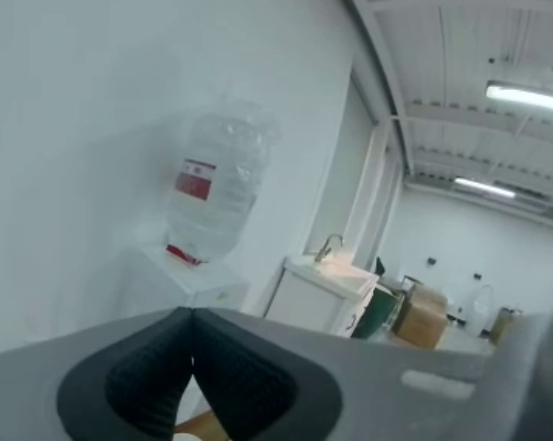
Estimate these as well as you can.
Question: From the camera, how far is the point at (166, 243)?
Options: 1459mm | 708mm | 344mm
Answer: 708mm

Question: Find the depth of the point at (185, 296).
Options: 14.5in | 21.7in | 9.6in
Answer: 21.7in

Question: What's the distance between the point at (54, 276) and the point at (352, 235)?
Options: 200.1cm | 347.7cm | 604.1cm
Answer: 347.7cm

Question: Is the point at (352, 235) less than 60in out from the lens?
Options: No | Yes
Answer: No

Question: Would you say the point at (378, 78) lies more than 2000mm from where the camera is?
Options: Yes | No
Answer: Yes

